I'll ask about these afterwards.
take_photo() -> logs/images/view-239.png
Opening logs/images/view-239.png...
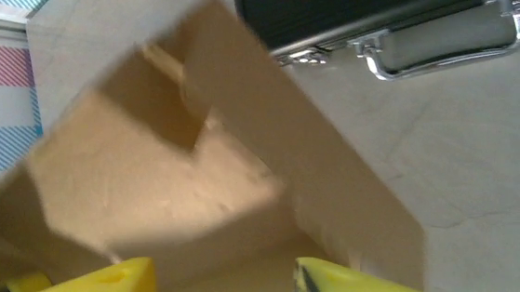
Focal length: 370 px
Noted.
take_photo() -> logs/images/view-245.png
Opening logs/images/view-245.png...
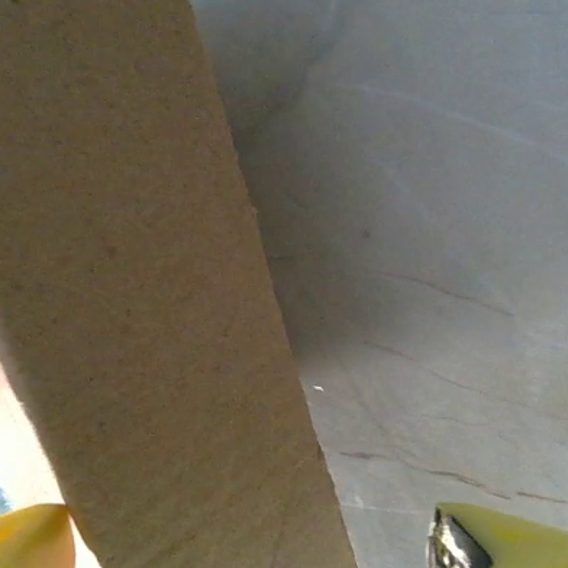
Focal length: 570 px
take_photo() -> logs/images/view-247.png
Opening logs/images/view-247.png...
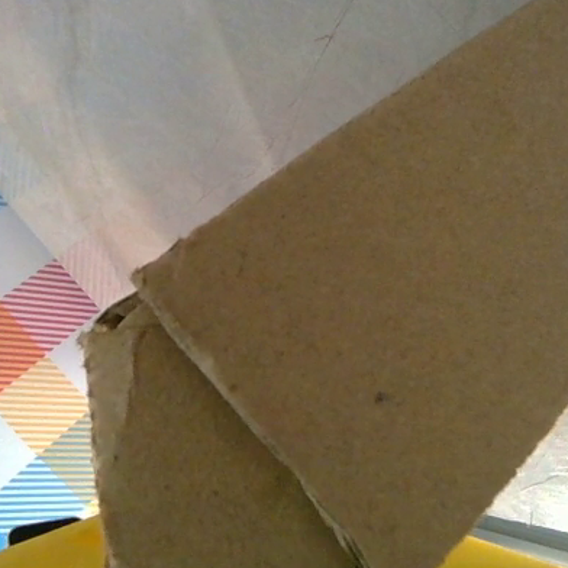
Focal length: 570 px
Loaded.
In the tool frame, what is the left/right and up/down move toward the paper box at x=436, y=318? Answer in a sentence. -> The alignment correction needed for the paper box at x=436, y=318 in the tool frame is 0.9 inches to the right and 1.7 inches up.
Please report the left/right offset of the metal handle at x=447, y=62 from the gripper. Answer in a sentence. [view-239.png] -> The side-to-side move that centers the gripper on the metal handle at x=447, y=62 is 6.8 inches to the right.
